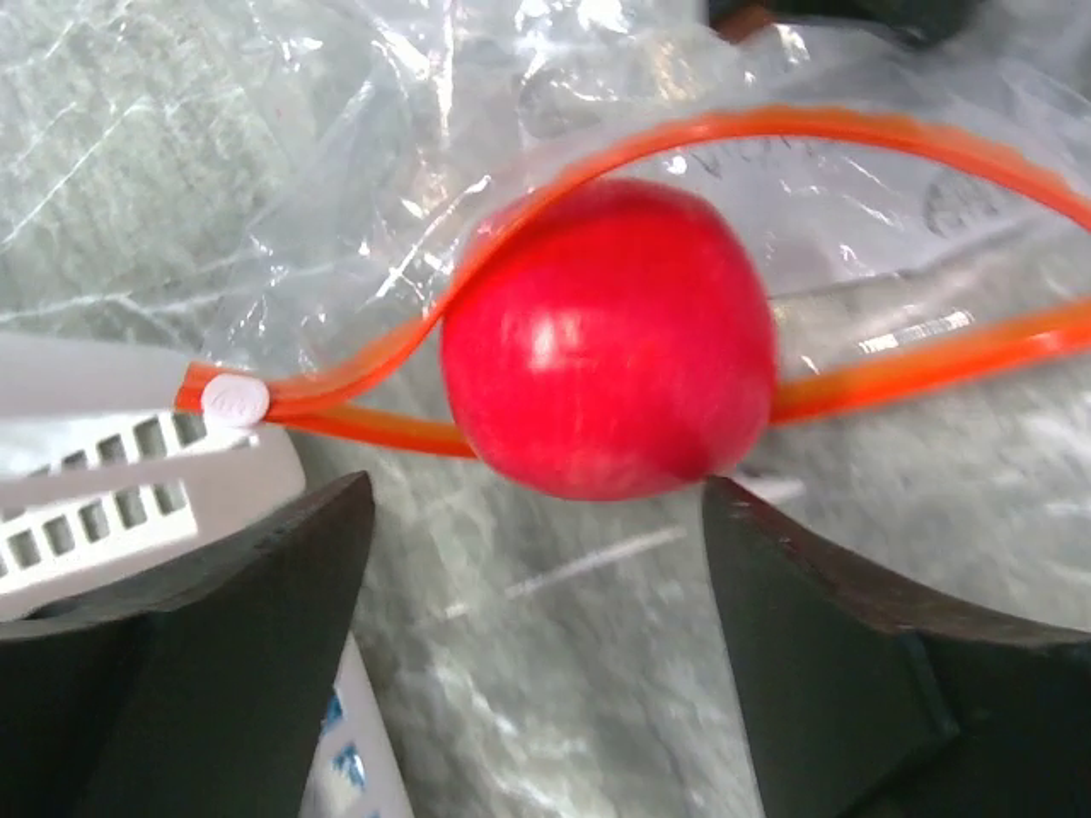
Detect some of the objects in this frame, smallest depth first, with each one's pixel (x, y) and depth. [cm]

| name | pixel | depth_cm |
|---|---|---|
| red ball | [621, 345] | 12.9 |
| clear plastic bag | [844, 169] | 18.0 |
| white plastic basket | [123, 495] | 26.6 |

